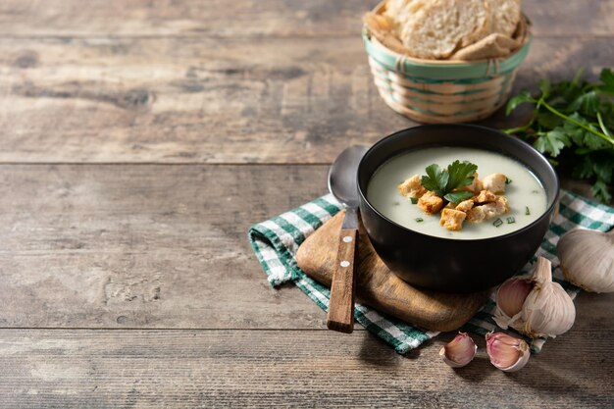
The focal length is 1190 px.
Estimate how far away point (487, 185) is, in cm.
92.7
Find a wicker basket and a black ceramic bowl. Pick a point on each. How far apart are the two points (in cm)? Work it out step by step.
Wicker basket: pixel (441, 82), depth ≈ 109.6 cm
Black ceramic bowl: pixel (449, 251), depth ≈ 87.3 cm
Offset across the image ≈ 14.7 cm
Depth offset = 109.6 - 87.3 = 22.3 cm
Distance = sqrt(offset across the image^2 + depth offset^2) = sqrt(14.7^2 + 22.3^2) = 26.7 cm
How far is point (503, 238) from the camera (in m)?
0.866
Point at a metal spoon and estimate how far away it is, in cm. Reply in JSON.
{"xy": [346, 239], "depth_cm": 94.0}
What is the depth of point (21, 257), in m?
1.005
